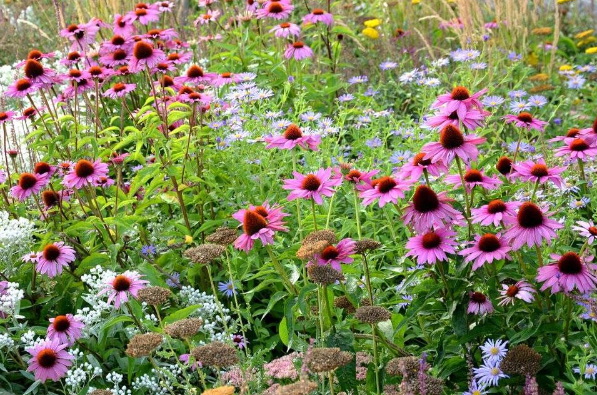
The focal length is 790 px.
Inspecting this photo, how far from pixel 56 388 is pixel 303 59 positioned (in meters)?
2.20

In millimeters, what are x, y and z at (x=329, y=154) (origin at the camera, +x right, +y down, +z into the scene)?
(121, -167, 3082)

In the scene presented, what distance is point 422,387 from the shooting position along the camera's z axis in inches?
68.1

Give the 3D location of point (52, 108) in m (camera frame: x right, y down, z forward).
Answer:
(-1.35, -0.49, 4.28)

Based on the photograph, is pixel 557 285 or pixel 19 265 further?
pixel 19 265

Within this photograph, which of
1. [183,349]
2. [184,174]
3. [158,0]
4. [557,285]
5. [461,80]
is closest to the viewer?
[557,285]

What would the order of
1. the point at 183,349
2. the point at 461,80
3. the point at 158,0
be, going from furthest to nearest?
the point at 158,0
the point at 461,80
the point at 183,349

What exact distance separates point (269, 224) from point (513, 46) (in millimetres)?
3052

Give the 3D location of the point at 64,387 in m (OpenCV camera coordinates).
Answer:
(-0.67, 0.55, 2.26)

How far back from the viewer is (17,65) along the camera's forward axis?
3.24m

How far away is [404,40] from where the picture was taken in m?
5.04

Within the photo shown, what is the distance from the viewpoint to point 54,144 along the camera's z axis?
123 inches

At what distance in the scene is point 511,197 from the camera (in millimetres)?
2565

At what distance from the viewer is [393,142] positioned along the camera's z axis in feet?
11.6

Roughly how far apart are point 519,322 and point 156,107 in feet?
5.52

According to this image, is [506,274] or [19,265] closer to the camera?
[506,274]

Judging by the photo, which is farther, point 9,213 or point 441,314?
point 9,213

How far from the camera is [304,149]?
2892mm

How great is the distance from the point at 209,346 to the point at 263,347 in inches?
34.4

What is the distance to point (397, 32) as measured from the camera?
15.8 ft

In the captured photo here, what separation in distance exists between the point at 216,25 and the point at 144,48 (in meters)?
1.92

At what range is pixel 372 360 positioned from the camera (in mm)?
2122

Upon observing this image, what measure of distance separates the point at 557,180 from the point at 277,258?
87 cm
